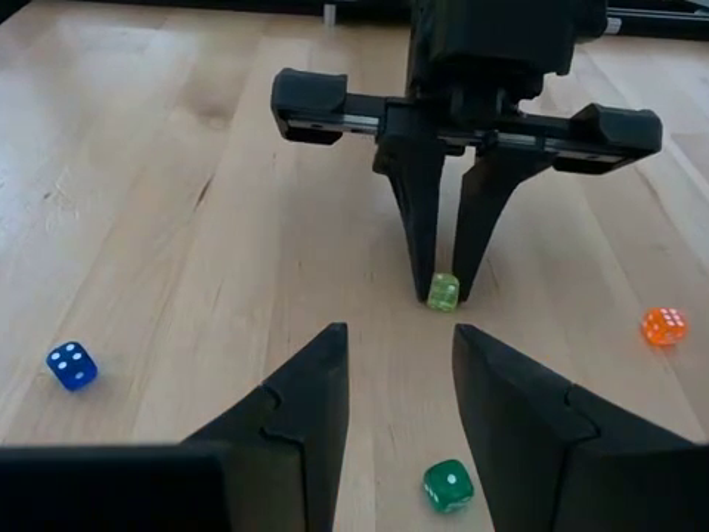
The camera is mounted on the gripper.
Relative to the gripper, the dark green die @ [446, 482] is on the right.
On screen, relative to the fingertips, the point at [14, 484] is lower.
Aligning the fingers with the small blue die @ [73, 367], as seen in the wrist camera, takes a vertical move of 51mm down.
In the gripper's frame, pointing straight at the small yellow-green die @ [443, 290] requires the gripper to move down.
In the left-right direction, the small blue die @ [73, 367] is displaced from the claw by 127mm to the left.
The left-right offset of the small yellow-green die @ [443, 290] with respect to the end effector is 29mm to the right.
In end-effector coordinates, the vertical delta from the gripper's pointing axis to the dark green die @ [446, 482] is 77mm down.
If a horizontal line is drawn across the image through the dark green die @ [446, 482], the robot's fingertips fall above it.
